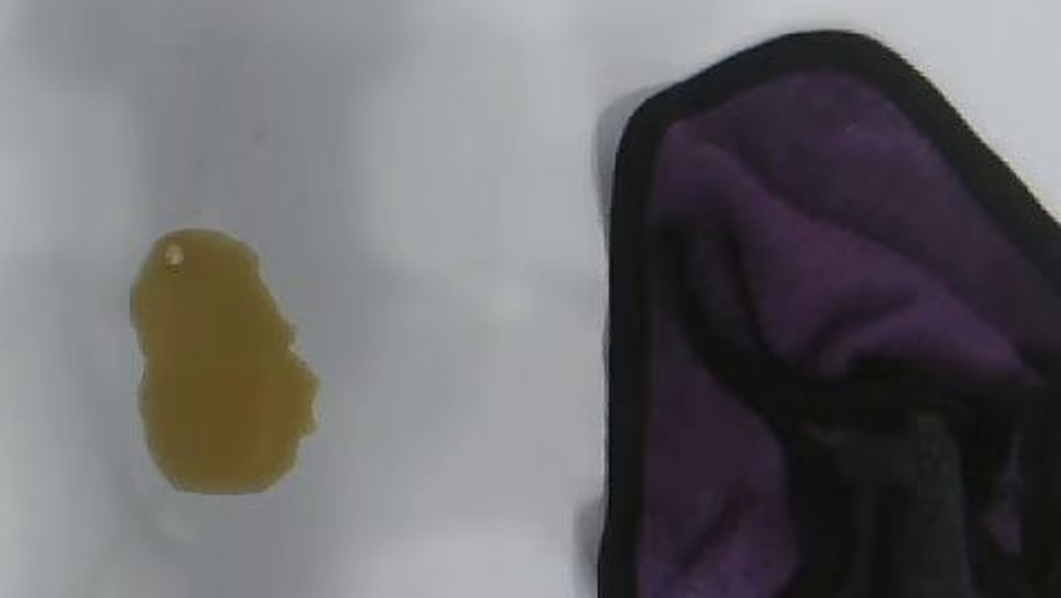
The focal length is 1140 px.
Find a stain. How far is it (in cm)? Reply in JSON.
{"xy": [224, 399], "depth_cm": 30.8}
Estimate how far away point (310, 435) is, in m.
0.302
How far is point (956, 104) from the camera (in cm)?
26.3
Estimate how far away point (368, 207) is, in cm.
29.8
